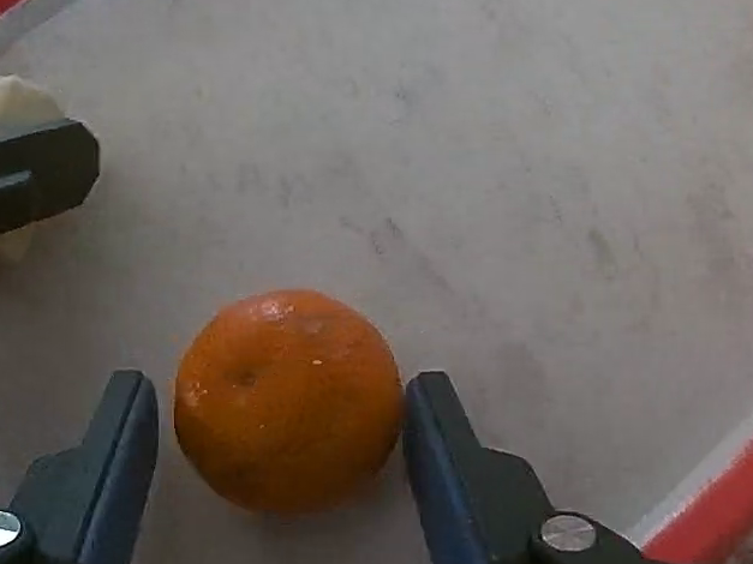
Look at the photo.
Which image half, left or right, should the arm drop a lid in so it is on the other side from the part of the tray at pixel (539,27)?
Left
Say the tray at pixel (539,27) is blown rightward. Does it drift toward the middle or the edge of the image?
The edge
